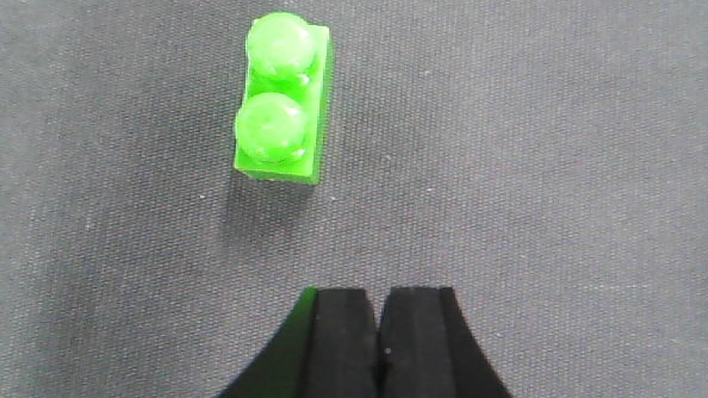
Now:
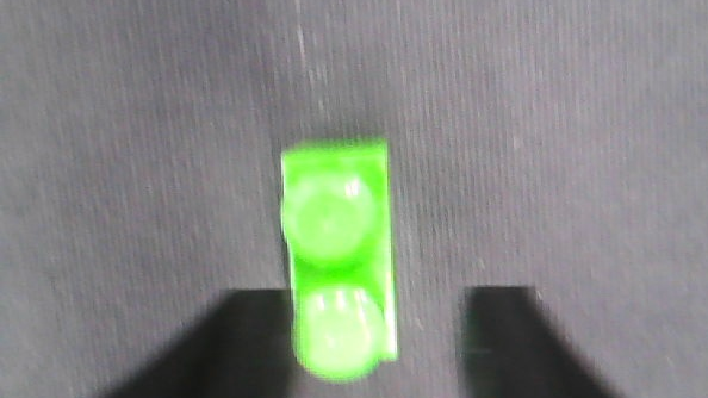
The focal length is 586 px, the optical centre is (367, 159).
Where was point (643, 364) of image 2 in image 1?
[504, 258]
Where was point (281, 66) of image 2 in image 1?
out of view
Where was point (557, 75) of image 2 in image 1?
[461, 30]
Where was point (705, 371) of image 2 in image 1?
[552, 271]
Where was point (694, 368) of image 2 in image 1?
[544, 268]
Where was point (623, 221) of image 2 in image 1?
[498, 141]
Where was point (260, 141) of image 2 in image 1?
[238, 39]
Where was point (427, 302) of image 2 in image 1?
[341, 184]
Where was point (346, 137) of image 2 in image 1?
hidden
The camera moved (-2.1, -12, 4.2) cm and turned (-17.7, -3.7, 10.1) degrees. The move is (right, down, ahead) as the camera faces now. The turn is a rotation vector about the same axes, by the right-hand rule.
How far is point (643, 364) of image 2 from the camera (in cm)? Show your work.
Same point in image 1: (504, 258)
Lens distortion: small
With the camera's turn undone = (504, 258) rotated by (17.7, 3.7, -10.1) degrees = (544, 47)
Parallax in y = 47 − 364 = -317 px
Pixels from centre = 47 − 159 = -112 px
Depth = (focal length × move down − pixels from centre × move ahead) ÷ parallax = (586 × (-12) − (-112) × 4.2) ÷ (-317) = (-7032 − (-470.4)) ÷ (-317) = -6561.6 ÷ (-317) = 20.7 cm
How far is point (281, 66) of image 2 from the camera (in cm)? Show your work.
Same point in image 1: out of view, so can't triangulate
Depth ≈ 20.2 cm
